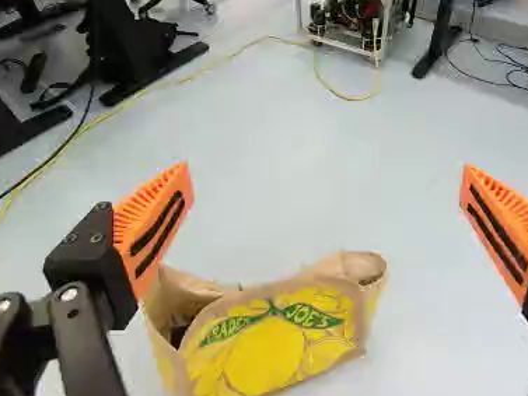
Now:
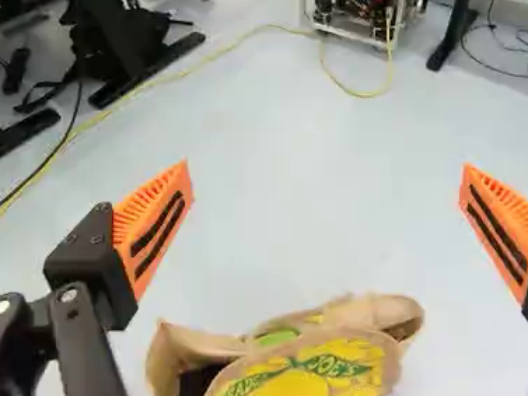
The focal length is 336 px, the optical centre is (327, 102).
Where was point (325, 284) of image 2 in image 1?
[308, 260]
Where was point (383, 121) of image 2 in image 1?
[368, 121]
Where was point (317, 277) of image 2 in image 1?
[301, 254]
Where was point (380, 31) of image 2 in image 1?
[368, 42]
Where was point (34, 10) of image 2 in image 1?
[51, 21]
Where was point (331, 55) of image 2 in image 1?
[324, 63]
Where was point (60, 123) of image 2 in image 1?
[73, 119]
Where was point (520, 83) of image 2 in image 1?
[499, 90]
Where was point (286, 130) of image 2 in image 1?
[279, 128]
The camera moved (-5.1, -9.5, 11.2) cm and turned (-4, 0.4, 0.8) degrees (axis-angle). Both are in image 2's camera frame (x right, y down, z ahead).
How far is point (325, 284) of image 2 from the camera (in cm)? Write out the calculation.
Match in image 1: (308, 260)
Lens distortion: small
Corrected for the turn = (308, 260) rotated by (4, -0.4, -0.8) degrees = (308, 233)
Disparity in y = 233 − 284 = -51 px
Pixels from centre = 233 − 102 = 131 px
Depth = (focal length × move down − pixels from centre × move ahead) ÷ disparity = (336 × (-9.5) − 131 × 11.2) ÷ (-51) = (-3192 − 1467.2) ÷ (-51) = -4659.2 ÷ (-51) = 91.4 cm
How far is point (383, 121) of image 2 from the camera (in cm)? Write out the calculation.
Match in image 1: (368, 121)
Lens distortion: small
Corrected for the turn = (368, 121) rotated by (4, -0.4, -0.8) degrees = (366, 97)
Disparity in y = 97 − 121 = -24 px
Pixels from centre = 97 − 102 = -5 px
Depth = (focal length × move down − pixels from centre × move ahead) ÷ disparity = (336 × (-9.5) − (-5) × 11.2) ÷ (-24) = (-3192 − (-56)) ÷ (-24) = -3136 ÷ (-24) = 130.7 cm
